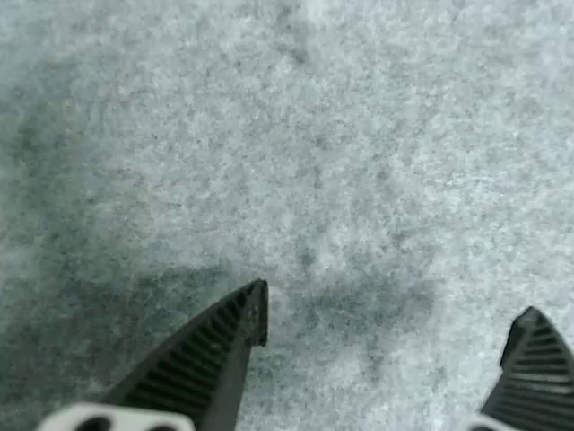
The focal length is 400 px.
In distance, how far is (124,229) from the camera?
0.140 meters

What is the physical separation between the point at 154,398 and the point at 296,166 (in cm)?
9.0

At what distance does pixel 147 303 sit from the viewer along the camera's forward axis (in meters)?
0.136

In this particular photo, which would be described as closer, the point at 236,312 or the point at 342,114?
the point at 236,312

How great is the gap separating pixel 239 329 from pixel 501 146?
11.6 centimetres

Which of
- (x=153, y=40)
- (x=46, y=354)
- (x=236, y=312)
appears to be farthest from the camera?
(x=153, y=40)

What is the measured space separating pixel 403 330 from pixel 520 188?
0.222ft

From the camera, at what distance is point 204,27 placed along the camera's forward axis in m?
0.155

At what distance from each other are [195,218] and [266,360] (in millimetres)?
54

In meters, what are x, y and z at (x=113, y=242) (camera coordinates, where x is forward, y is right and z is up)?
(0.139, -0.063, -0.009)

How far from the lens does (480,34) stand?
0.523ft

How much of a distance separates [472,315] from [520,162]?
5.9cm

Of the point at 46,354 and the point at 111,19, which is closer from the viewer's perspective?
the point at 46,354

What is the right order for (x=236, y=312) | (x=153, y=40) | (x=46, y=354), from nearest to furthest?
(x=236, y=312)
(x=46, y=354)
(x=153, y=40)

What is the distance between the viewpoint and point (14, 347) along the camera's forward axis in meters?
0.131

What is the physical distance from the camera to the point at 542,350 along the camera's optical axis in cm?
9.1

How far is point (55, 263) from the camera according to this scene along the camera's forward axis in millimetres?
137

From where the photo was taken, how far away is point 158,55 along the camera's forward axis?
0.152m

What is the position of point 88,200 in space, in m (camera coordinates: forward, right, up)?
(0.141, -0.073, 0.005)

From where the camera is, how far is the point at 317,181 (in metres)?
0.145

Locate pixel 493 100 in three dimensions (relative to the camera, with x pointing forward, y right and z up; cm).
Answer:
(15.4, 7.4, 4.4)

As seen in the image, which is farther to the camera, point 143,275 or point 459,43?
point 459,43

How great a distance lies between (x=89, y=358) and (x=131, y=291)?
0.96 inches
